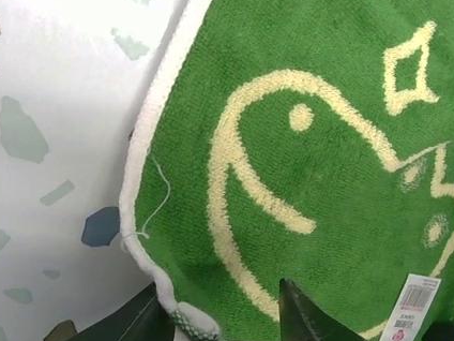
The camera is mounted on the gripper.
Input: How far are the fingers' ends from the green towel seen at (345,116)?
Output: about 8.3 centimeters
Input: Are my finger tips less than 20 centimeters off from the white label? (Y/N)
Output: Y
